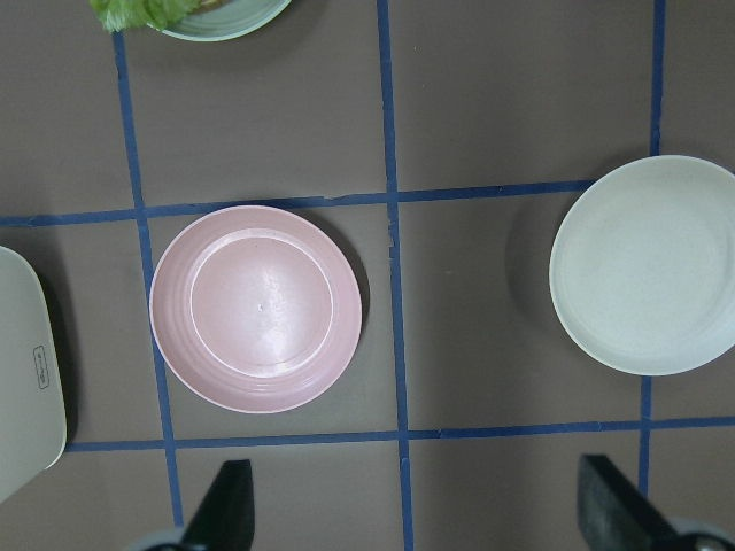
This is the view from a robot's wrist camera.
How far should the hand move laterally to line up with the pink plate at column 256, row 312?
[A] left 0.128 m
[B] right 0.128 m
A
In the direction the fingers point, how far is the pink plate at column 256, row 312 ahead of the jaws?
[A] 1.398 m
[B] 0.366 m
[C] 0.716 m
B
